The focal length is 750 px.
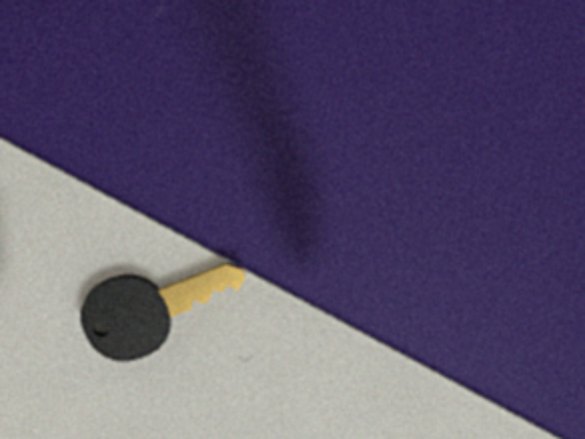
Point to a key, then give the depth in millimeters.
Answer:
[147,309], 179 millimeters

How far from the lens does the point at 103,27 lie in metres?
0.163

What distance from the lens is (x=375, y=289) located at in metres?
0.189

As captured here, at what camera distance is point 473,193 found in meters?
0.184

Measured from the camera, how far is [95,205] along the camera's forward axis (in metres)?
0.173

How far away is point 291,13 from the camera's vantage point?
0.167m
